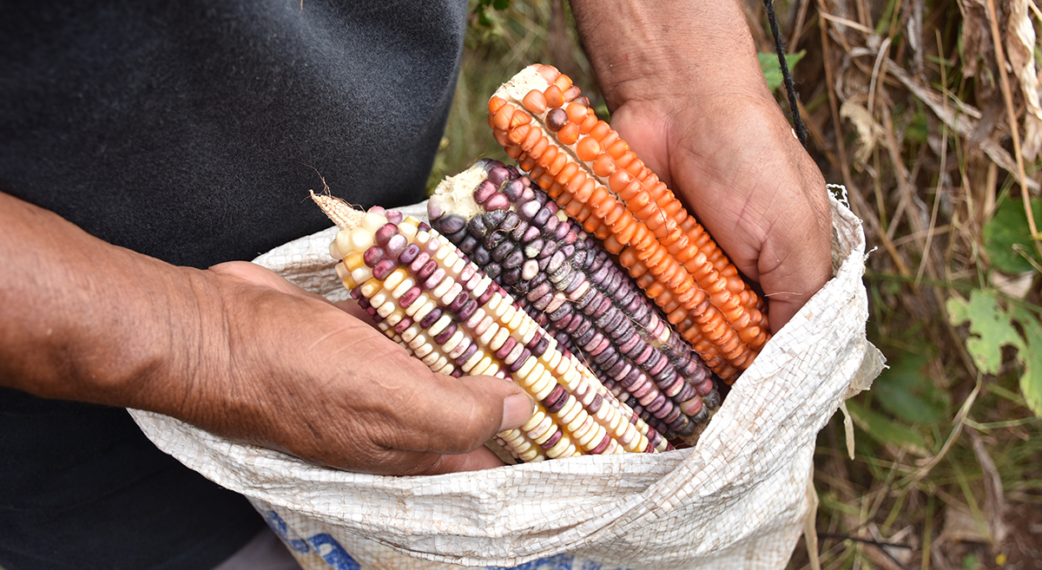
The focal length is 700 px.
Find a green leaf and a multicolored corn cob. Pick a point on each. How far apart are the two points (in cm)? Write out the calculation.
Green leaf: at (985, 329), depth ≈ 40.4 cm
Multicolored corn cob: at (478, 332), depth ≈ 25.8 cm
Offset in the image plane ≈ 28.3 cm
Depth offset = 40.4 - 25.8 = 14.6 cm
Total distance = √(offset in the image plane² + depth offset²) = √(28.3² + 14.6²) = 31.8 cm
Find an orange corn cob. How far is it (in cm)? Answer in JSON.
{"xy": [629, 215], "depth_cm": 27.7}
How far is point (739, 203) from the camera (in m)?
0.293
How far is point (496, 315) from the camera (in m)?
0.259
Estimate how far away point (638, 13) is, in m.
0.309
